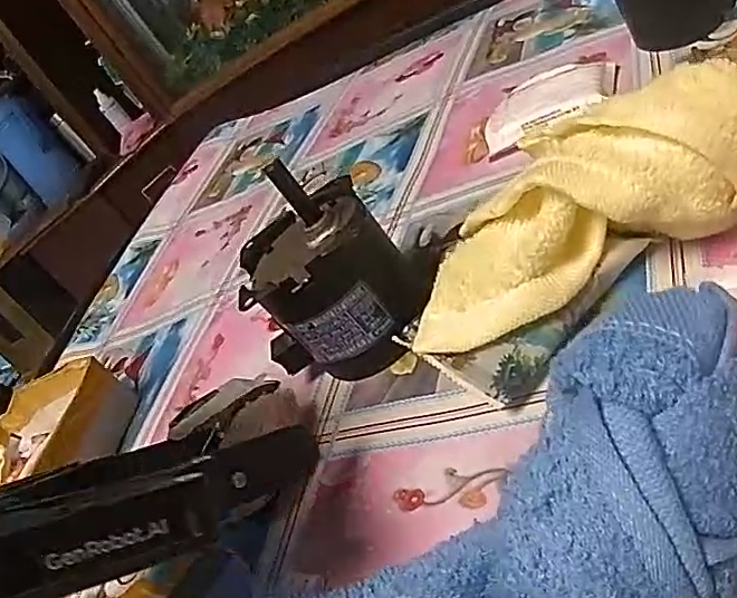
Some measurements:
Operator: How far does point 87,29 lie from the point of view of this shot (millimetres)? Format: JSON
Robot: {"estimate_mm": 1464}
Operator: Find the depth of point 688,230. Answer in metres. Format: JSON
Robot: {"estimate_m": 0.207}
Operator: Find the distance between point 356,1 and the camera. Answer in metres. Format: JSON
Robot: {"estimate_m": 1.267}
